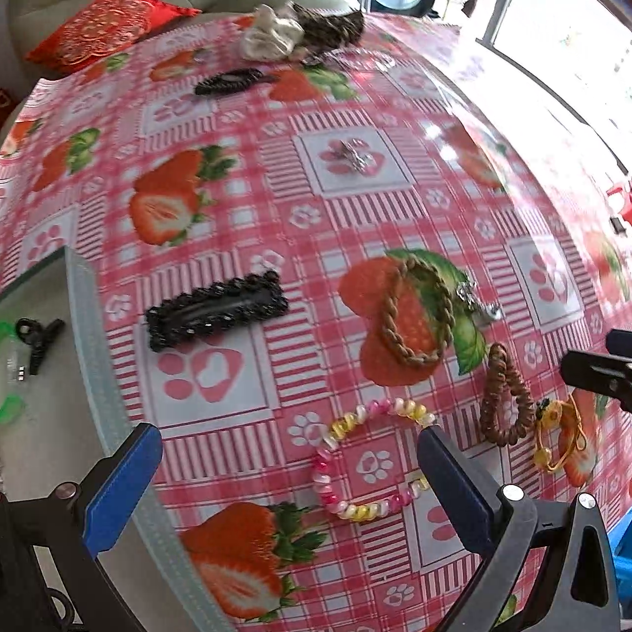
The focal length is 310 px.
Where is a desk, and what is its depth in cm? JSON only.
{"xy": [383, 207], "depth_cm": 18.1}
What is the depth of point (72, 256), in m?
0.145
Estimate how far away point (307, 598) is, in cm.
13.1
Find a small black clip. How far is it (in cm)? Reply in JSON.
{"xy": [37, 333], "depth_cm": 14.9}
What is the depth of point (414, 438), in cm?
15.0
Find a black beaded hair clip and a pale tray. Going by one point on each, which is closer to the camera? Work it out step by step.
Black beaded hair clip: pixel (214, 309), depth ≈ 16.1 cm
Pale tray: pixel (86, 347), depth ≈ 13.6 cm
Comparison: 13.6 < 16.1
Answer: pale tray
